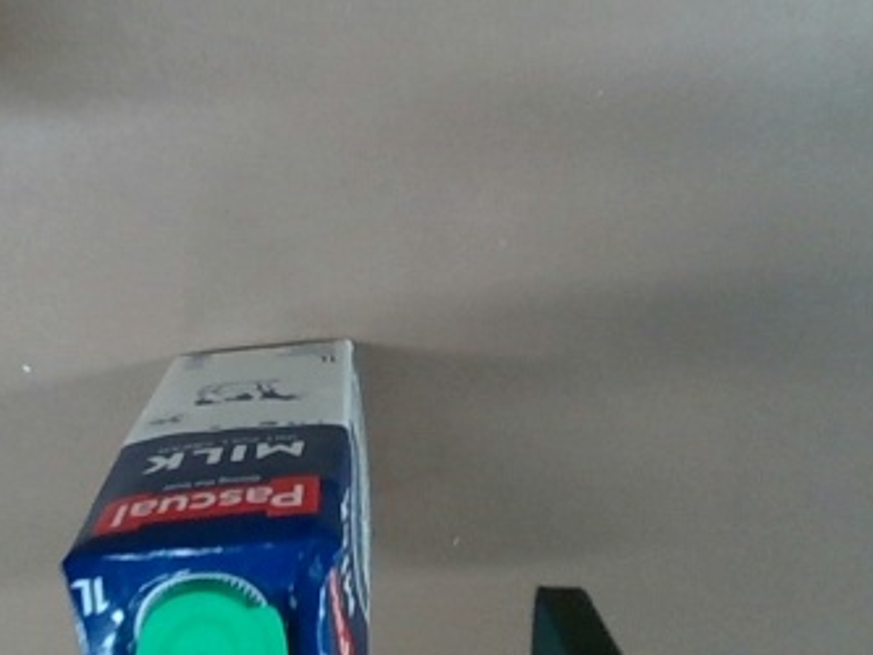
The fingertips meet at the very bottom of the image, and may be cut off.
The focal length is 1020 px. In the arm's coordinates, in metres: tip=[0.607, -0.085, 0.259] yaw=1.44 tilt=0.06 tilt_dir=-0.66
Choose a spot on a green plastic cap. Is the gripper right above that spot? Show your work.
Green plastic cap: at (211, 637)
Where the gripper would land: (291, 323)
Error right in the image ≈ -0.012 m
Error up in the image ≈ -0.034 m
Image right, in the arm's axes = (cos(yaw), sin(yaw)) = (cos(1.44), sin(1.44)) = (0.130, 0.991)
Image up, in the arm's axes = (-sin(yaw), cos(yaw)) = (-0.991, 0.130)
Move = error right × image right + error up × image up = -0.012 × (0.130, 0.991) + (-0.034) × (-0.991, 0.130) = (0.032, -0.016) m
Target = tip + move = (0.607, -0.085) + (0.032, -0.016) = (0.639, -0.101) m
Length of the move = √(0.032² + (-0.016)²) = 0.036 m
Lined up (within 0.02 m)? 0.036 ≥ 0.02, so no
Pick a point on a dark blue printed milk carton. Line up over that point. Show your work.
Dark blue printed milk carton: at (216, 567)
Where the gripper would land: (291, 323)
Error right in the image ≈ -0.011 m
Error up in the image ≈ -0.020 m
Image right, in the arm's axes = (cos(yaw), sin(yaw)) = (cos(1.44), sin(1.44)) = (0.130, 0.991)
Image up, in the arm's axes = (-sin(yaw), cos(yaw)) = (-0.991, 0.130)
Move = error right × image right + error up × image up = -0.011 × (0.130, 0.991) + (-0.020) × (-0.991, 0.130) = (0.018, -0.014) m
Target = tip + move = (0.607, -0.085) + (0.018, -0.014) = (0.625, -0.099) m
Length of the move = √(0.018² + (-0.014)²) = 0.023 m
Lined up to begin with (within 0.02 m)? 0.023 ≥ 0.02, so no
